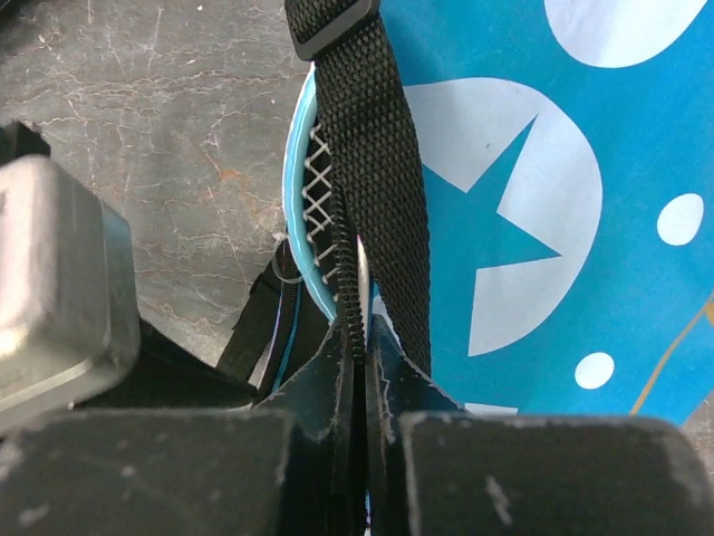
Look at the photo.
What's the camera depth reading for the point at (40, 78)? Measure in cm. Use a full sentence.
The scene depth at the point at (40, 78) is 27.5 centimetres.

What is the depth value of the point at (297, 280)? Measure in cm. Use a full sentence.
From where the picture was taken, the point at (297, 280) is about 25.4 centimetres away.

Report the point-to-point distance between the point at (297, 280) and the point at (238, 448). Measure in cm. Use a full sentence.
The segment joining the point at (297, 280) and the point at (238, 448) has a length of 22.2 centimetres.

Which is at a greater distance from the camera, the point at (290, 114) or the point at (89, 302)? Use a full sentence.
From the camera's viewpoint, the farther of the point at (290, 114) and the point at (89, 302) is the point at (290, 114).

